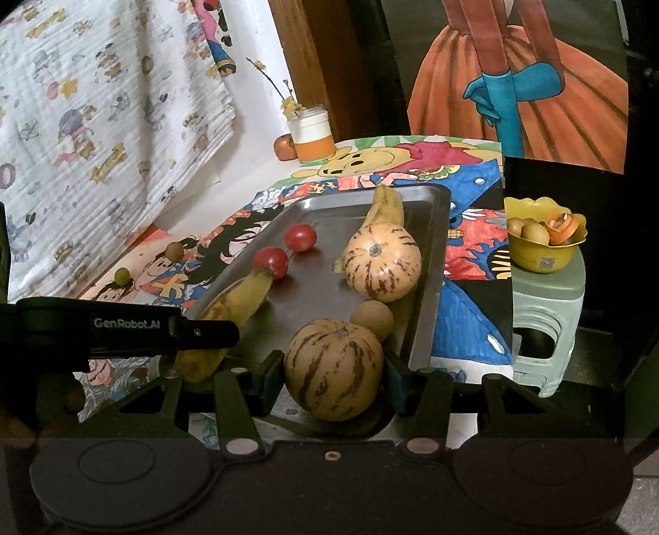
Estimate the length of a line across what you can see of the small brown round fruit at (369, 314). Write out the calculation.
True size: about 2.6 cm
Edge pixels: (356, 306), (393, 329)
Size in the image = sqrt((393 - 356)^2 + (329 - 306)^2) = 44 px
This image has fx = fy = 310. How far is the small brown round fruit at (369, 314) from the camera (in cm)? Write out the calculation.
Depth = focal length * true size / size in the image = 310 * 2.6 / 44 = 18.3 cm
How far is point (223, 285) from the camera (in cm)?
28.0
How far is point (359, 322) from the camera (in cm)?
18.0
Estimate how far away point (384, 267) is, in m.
0.190
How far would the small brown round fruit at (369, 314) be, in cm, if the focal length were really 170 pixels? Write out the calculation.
Depth = focal length * true size / size in the image = 170 * 2.6 / 44 = 10.0 cm
